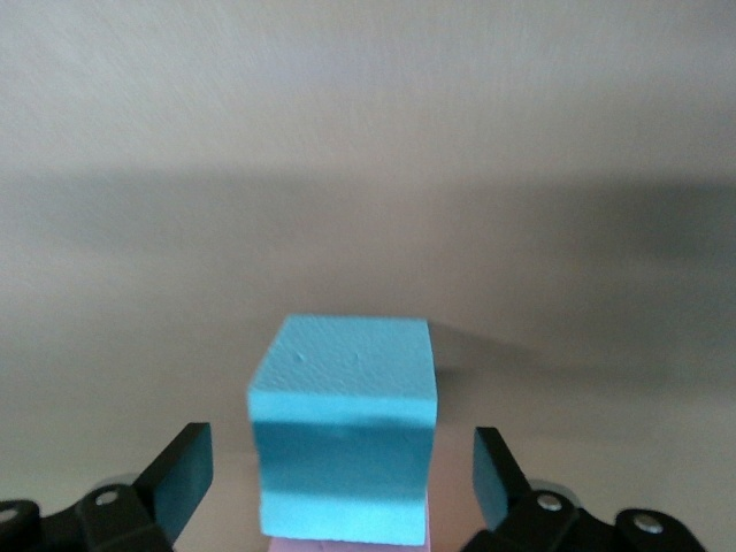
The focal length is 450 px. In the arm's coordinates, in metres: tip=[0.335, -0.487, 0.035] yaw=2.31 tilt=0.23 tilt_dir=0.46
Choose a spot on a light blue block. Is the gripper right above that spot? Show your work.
Light blue block: pixel (346, 429)
Going straight down, the gripper lands at: (343, 449)
Gap right in the picture: about 0.004 m
Gap up in the picture: about 0.022 m
Picture right, in the arm's axes = (cos(yaw), sin(yaw)) = (cos(2.31), sin(2.31)) = (-0.674, 0.739)
Picture up, in the arm's axes = (-sin(yaw), cos(yaw)) = (-0.739, -0.674)
Move = gap right * picture right + gap up * picture up = 0.004 * (-0.674, 0.739) + 0.022 * (-0.739, -0.674) = (-0.019, -0.012) m
Target = tip + move = (0.335, -0.487) + (-0.019, -0.012) = (0.316, -0.499) m
Length of the move = sqrt((-0.019)^2 + (-0.012)^2) = 0.022 m
Lined up (within 0.02 m)? 0.022 >= 0.02, so no
